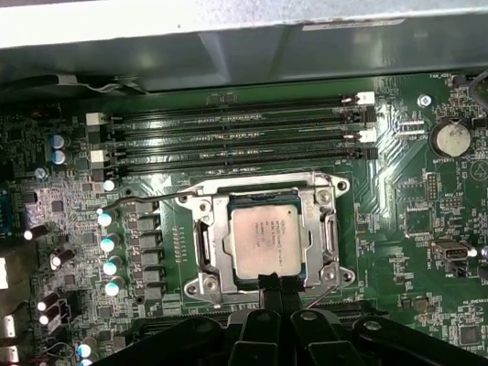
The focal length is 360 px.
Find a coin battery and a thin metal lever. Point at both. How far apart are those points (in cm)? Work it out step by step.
Coin battery: at (449, 139), depth: about 20.9 cm
Thin metal lever: at (143, 199), depth: about 20.9 cm
Offset in the image plane: about 18.1 cm
Depth offset = 20.9 - 20.9 = 0.0 cm
Distance = sqrt(offset in the image plane^2 + depth offset^2) = sqrt(18.1^2 + 0.0^2) = 18.1 cm
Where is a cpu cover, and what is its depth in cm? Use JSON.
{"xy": [331, 237], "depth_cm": 21.1}
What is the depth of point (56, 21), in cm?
6.2
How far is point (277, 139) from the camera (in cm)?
21.2
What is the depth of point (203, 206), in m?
0.211
